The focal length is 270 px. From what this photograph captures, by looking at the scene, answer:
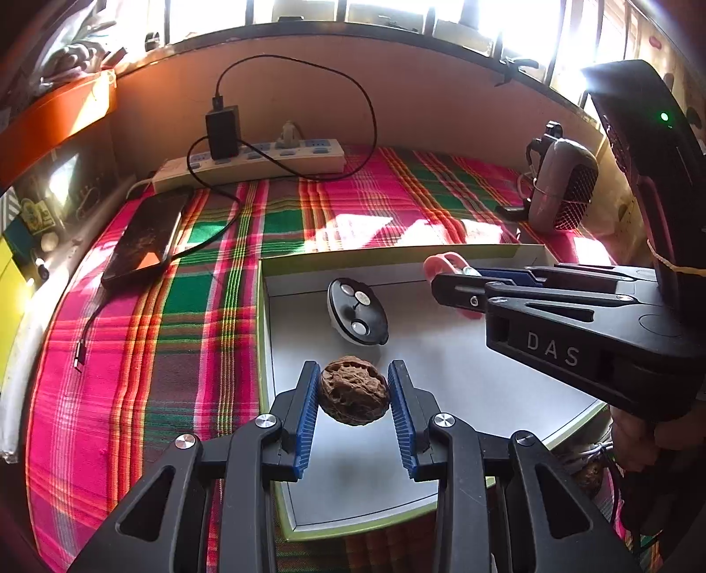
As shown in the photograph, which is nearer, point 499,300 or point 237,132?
point 499,300

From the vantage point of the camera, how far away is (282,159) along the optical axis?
289 mm

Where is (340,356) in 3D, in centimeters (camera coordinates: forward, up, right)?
(15.7, -3.3, -0.7)

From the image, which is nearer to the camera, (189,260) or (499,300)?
(499,300)

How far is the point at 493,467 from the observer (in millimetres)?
62

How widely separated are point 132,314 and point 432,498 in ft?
0.770

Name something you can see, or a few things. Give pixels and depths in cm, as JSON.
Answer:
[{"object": "brown walnut", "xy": [355, 389], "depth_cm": 10.2}, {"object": "white box tray", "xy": [441, 353], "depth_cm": 16.5}, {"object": "black phone", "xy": [143, 238], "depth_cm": 19.7}, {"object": "power strip", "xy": [256, 160], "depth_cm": 28.4}]

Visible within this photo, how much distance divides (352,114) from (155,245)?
1.153 feet

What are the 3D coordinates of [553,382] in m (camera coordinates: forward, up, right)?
(0.155, -0.062, 0.149)

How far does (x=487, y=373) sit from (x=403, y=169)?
30.8 centimetres

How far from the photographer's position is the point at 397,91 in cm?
34.0

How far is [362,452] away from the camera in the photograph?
0.124 m

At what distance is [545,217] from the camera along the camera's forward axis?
0.263m

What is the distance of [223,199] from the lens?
0.269 meters

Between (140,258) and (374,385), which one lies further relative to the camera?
(140,258)

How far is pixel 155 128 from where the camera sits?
11.43 inches

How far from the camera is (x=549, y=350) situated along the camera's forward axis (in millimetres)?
64

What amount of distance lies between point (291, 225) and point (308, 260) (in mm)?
88
